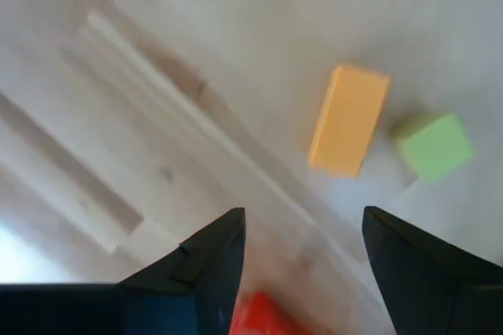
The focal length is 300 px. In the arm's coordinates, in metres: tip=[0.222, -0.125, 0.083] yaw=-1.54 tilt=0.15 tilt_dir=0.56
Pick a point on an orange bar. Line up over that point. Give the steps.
Orange bar: pixel (349, 118)
Where the gripper would land: (307, 165)
Error right in the image ≈ 0.023 m
Error up in the image ≈ 0.034 m
Image right, in the arm's axes = (cos(yaw), sin(yaw)) = (cos(-1.54), sin(-1.54)) = (0.031, -1.000)
Image up, in the arm's axes = (-sin(yaw), cos(yaw)) = (1.000, 0.031)
Move = error right × image right + error up × image up = 0.023 × (0.031, -1.000) + 0.034 × (1.000, 0.031) = (0.035, -0.022) m
Goal = tip + move = (0.222, -0.125) + (0.035, -0.022) = (0.257, -0.147) m
Length of the move = √(0.035² + (-0.022)²) = 0.041 m
Lined up before the move (within 0.02 m)? 0.041 ≥ 0.02, so no
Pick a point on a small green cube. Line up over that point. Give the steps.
Small green cube: pixel (435, 145)
Where the gripper would land: (307, 165)
Error right in the image ≈ 0.075 m
Error up in the image ≈ 0.019 m
Image right, in the arm's axes = (cos(yaw), sin(yaw)) = (cos(-1.54), sin(-1.54)) = (0.031, -1.000)
Image up, in the arm's axes = (-sin(yaw), cos(yaw)) = (1.000, 0.031)
Move = error right × image right + error up × image up = 0.075 × (0.031, -1.000) + 0.019 × (1.000, 0.031) = (0.021, -0.074) m
Goal = tip + move = (0.222, -0.125) + (0.021, -0.074) = (0.243, -0.199) m
Length of the move = √(0.021² + (-0.074)²) = 0.077 m
Lined up before the move (within 0.02 m)? 0.077 ≥ 0.02, so no
